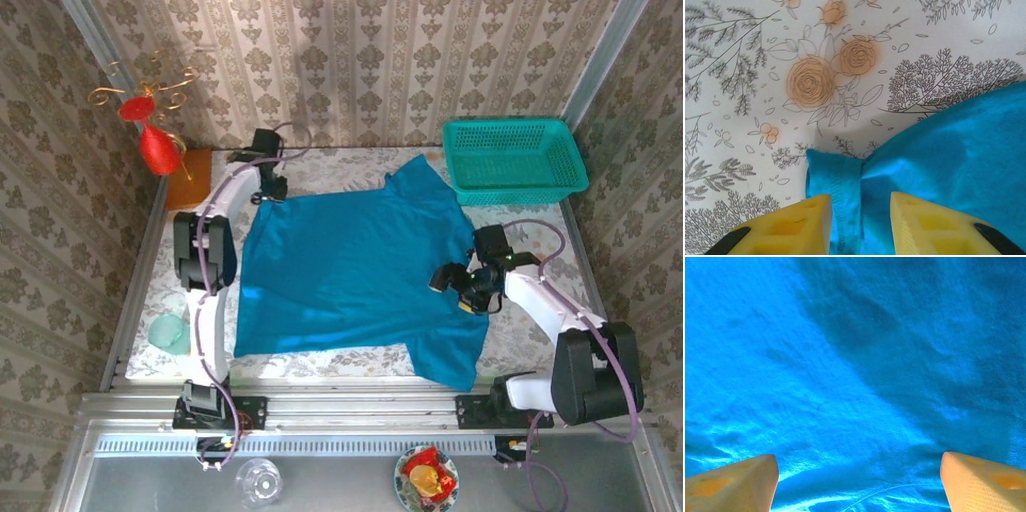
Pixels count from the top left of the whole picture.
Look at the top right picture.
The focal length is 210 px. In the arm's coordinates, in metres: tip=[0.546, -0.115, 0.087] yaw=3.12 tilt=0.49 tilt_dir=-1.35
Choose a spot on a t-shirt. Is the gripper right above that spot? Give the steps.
T-shirt: at (941, 143)
Going straight down, the gripper lands at: (869, 181)
Offset right in the picture ≈ 0.047 m
Offset up in the picture ≈ 0.024 m
Picture right, in the arm's axes = (cos(yaw), sin(yaw)) = (cos(3.12), sin(3.12)) = (-1.000, 0.022)
Picture up, in the arm's axes = (-sin(yaw), cos(yaw)) = (-0.022, -1.000)
Move = offset right · picture right + offset up · picture up = 0.047 · (-1.000, 0.022) + 0.024 · (-0.022, -1.000) = (-0.048, -0.023) m
New position = tip + move = (0.546, -0.115) + (-0.048, -0.023) = (0.498, -0.138) m
Distance to move = √((-0.048)² + (-0.023)²) = 0.053 m
Lined up (within 0.02 m)? 0.053 ≥ 0.02, so no
